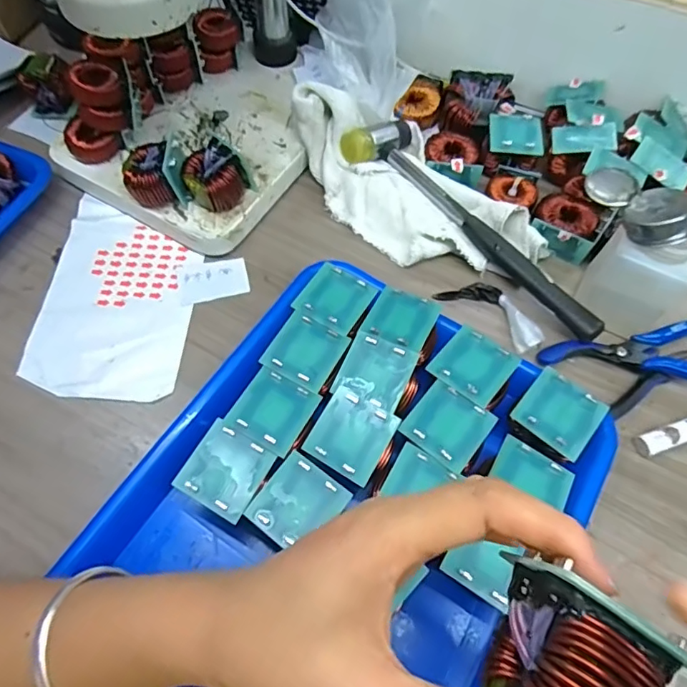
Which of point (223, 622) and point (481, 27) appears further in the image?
point (481, 27)

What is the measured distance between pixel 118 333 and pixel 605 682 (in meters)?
0.37

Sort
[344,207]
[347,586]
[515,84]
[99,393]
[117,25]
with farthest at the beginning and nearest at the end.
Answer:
[515,84] → [344,207] → [99,393] → [117,25] → [347,586]

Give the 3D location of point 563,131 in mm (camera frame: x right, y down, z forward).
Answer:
(193, -186, 453)

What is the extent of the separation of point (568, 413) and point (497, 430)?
0.05m

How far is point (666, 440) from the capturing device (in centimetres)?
36.4

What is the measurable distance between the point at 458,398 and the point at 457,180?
0.750 feet

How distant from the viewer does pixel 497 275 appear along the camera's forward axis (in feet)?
1.43

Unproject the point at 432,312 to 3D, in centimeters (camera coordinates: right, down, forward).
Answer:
(6.2, -2.2, 36.2)

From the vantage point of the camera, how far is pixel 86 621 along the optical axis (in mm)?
209

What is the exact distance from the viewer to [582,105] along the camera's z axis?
1.518 feet

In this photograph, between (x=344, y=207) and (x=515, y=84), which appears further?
(x=515, y=84)

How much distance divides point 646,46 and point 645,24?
0.02m

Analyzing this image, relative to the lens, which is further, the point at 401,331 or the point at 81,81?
the point at 81,81

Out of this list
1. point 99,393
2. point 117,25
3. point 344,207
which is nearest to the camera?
point 117,25

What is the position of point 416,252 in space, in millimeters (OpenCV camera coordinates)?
(61, -75, 430)

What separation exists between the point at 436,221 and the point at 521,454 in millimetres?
211

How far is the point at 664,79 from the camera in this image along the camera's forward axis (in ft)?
1.50

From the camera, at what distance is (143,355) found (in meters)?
0.40

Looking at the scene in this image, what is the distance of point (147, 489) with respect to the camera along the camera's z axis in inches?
13.18

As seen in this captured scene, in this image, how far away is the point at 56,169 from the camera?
17.89 inches

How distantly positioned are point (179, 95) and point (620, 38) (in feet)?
1.32

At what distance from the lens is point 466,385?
336 mm
